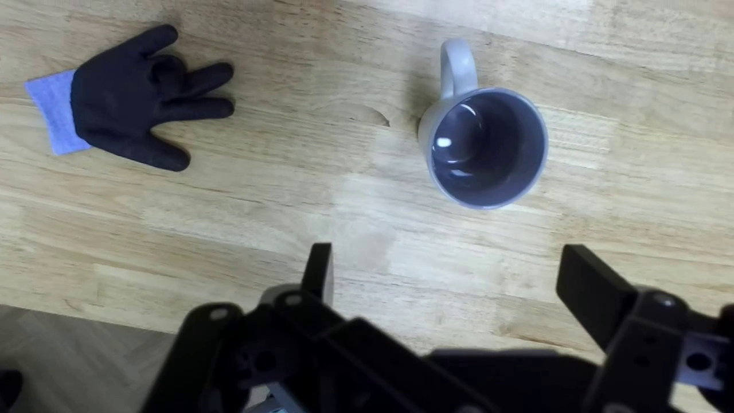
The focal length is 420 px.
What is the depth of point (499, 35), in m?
0.390
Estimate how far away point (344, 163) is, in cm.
42.4
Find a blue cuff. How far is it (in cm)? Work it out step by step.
Position in the image: (59, 111)
Opposite edges: (49, 75), (66, 153)
Size in the image = √((66 - 49)² + (153 - 75)²) = 80 px
True size ≈ 7.3 cm
Depth = focal length × true size / size in the image = 420 × 7.3 / 80 = 38.3 cm
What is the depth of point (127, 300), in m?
0.468
